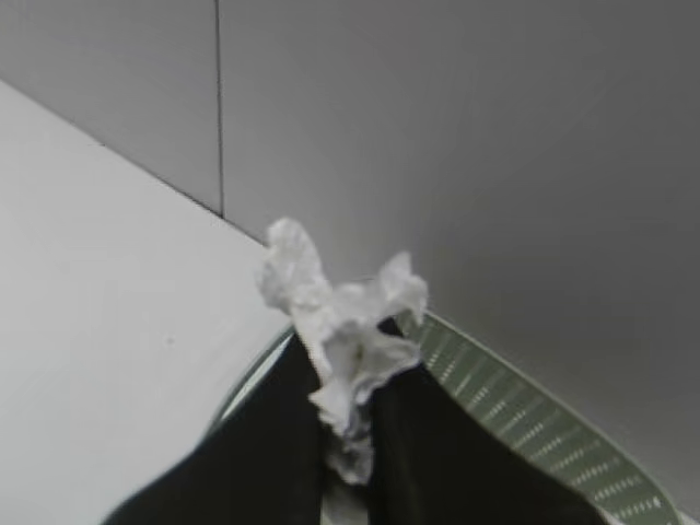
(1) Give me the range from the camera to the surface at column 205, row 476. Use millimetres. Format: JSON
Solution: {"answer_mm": 64}
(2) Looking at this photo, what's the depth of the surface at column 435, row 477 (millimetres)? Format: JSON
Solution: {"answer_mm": 63}
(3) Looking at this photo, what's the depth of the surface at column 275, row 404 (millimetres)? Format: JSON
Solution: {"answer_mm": 82}
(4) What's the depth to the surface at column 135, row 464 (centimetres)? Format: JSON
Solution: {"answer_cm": 33.6}
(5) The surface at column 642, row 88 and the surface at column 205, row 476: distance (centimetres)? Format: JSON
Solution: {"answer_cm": 23.2}
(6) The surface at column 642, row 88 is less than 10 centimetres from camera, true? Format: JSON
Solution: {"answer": false}
